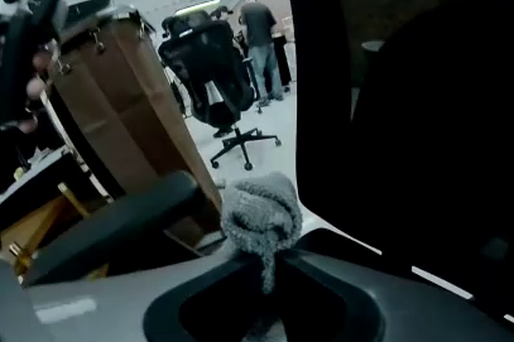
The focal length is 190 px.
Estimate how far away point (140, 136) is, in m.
0.511
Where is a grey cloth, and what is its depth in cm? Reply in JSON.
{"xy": [272, 232], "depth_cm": 9.9}
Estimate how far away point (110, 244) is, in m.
0.155
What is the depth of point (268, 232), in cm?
9.9
